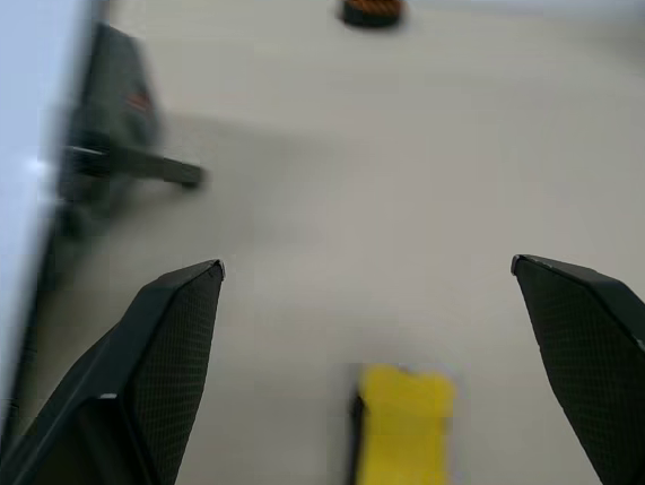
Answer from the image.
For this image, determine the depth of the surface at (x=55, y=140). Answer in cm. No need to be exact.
13 centimetres
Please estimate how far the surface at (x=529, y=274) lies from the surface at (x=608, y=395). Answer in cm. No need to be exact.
3 centimetres
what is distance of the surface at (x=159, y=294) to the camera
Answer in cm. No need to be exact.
8 centimetres
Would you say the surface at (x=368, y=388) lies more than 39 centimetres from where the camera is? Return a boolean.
false
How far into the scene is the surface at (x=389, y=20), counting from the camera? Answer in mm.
455 millimetres
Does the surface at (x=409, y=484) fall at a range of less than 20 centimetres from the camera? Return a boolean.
true
